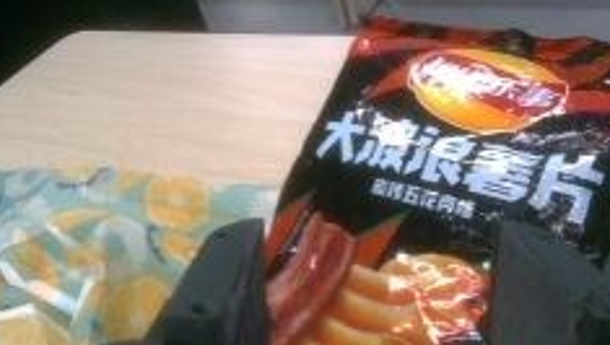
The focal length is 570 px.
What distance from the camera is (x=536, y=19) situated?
1.556 meters

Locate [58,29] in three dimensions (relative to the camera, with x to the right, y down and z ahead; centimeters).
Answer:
(-60.2, -34.6, 143.7)

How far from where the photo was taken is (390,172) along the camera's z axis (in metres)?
0.220

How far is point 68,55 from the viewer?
2.073 ft

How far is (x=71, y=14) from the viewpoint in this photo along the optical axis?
1.460 m

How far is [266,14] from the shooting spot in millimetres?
2011

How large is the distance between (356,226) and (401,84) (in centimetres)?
6.6

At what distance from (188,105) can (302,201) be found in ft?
0.905

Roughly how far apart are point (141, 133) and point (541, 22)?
1370mm

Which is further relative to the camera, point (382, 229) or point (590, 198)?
point (382, 229)

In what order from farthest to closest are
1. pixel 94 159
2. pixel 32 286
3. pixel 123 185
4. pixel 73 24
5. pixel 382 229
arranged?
1. pixel 73 24
2. pixel 94 159
3. pixel 123 185
4. pixel 32 286
5. pixel 382 229

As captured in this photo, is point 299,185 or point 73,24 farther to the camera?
point 73,24

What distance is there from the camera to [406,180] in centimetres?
21.5

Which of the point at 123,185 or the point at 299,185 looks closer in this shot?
the point at 299,185

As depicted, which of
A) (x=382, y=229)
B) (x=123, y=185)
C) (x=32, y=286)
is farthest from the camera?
(x=123, y=185)

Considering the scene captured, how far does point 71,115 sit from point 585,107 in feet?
1.490

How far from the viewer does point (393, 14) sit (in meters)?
1.772

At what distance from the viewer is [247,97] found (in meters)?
0.474

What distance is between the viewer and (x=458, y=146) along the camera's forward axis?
8.34 inches

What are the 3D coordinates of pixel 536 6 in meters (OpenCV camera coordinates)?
(0.651, -0.464, 1.603)

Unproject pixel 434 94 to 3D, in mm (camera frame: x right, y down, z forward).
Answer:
(53, -31, 233)

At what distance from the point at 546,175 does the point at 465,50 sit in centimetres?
8.0

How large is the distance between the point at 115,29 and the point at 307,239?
1.416m
